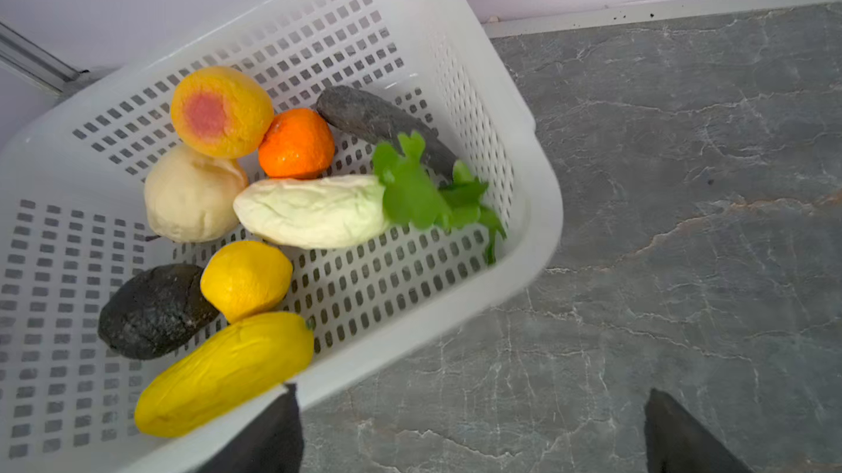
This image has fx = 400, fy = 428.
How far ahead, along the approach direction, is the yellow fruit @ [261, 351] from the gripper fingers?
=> Around 10.9cm forward.
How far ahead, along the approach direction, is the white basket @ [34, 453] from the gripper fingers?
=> Around 8.1cm forward.
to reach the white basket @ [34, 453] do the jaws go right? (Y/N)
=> N.
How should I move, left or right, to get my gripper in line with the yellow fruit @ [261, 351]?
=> That's left.
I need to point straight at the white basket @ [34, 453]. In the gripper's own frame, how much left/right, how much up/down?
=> It's 25.2cm left and 14.4cm down.
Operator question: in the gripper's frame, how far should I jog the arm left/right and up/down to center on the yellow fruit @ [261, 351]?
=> It's 12.4cm left and 9.9cm down in the gripper's frame.
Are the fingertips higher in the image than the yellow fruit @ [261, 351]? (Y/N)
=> N.
